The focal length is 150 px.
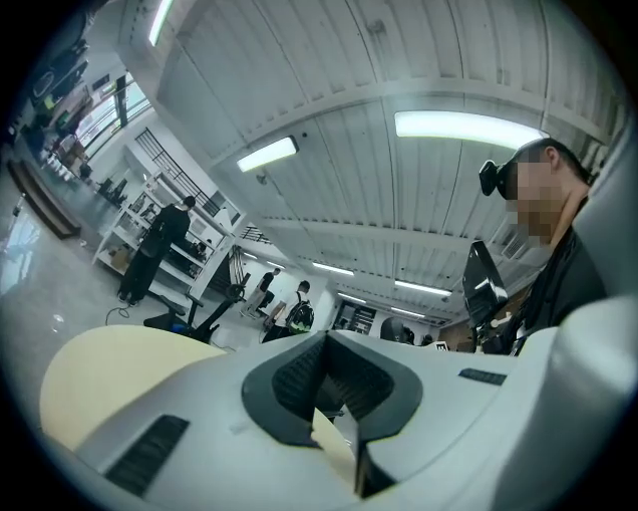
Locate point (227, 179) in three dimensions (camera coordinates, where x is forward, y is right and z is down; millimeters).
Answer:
(3009, -2146, -1775)

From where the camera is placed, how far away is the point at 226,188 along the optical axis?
120.80 inches

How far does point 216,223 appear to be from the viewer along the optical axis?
270.3 centimetres

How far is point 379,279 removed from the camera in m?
4.231

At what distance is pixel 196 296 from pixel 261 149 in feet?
10.767

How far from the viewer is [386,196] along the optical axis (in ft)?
6.168

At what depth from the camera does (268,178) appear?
2.516 metres

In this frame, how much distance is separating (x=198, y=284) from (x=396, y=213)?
4.141 metres

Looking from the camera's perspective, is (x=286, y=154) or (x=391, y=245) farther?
(x=391, y=245)

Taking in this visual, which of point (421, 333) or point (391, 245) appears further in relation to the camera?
point (421, 333)

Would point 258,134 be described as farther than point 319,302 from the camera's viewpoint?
No

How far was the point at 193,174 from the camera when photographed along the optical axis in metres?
5.947

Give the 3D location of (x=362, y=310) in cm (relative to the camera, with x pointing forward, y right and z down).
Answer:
(618.5, 187.5, 238.8)

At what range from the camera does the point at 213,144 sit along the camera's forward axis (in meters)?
2.137

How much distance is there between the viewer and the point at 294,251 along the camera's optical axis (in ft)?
17.521

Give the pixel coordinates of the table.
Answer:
[99, 371]

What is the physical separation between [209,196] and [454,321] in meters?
12.640

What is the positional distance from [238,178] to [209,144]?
0.929 meters
